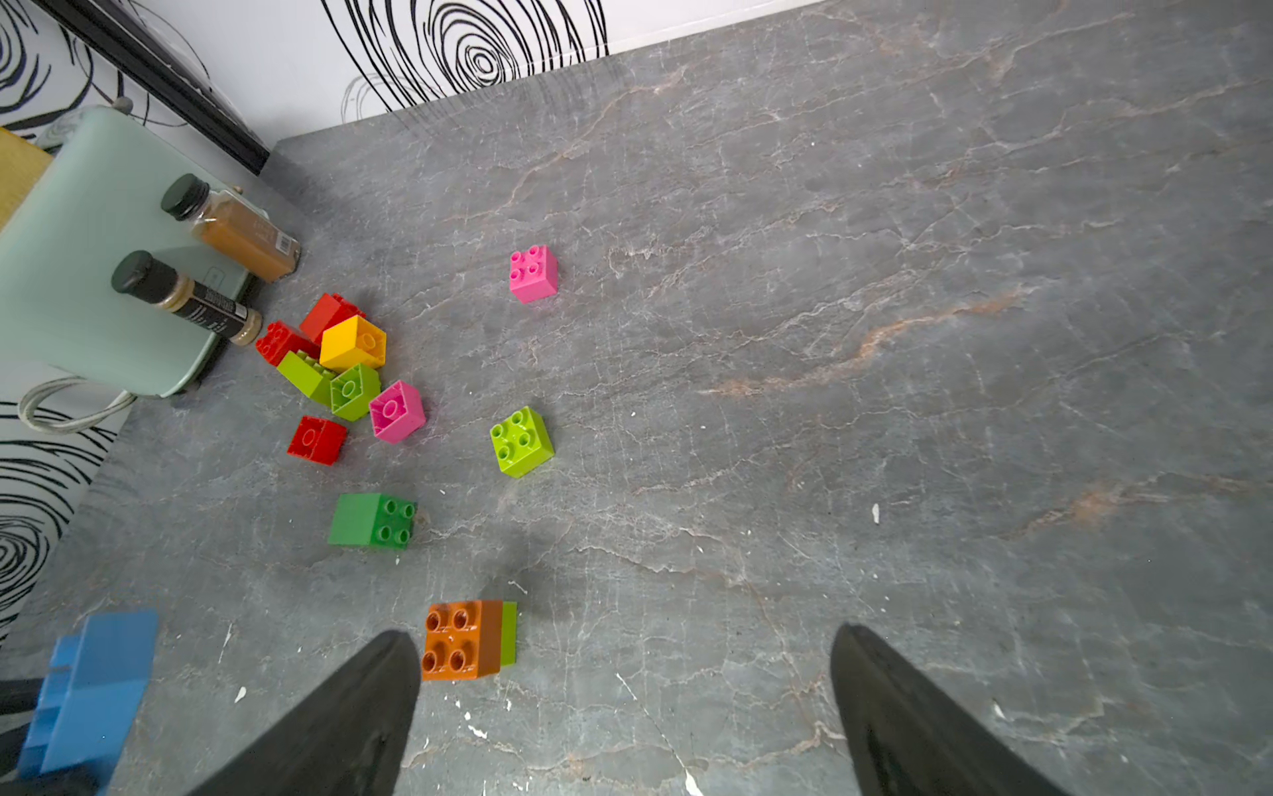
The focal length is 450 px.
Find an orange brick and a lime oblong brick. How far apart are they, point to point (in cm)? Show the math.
Orange brick: at (461, 625), depth ≈ 21.6 cm
Lime oblong brick: at (519, 438), depth ≈ 28.7 cm
Gap in the image plane ≈ 8.0 cm
Depth gap = 28.7 − 21.6 = 7.1 cm
Straight-line distance = √(gap in the image plane² + depth gap²) = √(8.0² + 7.1²) = 10.7 cm
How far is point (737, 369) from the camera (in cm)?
27.7
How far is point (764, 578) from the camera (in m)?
0.231
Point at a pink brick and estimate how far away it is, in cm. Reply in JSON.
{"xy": [532, 274], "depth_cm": 33.7}
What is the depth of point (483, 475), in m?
0.316
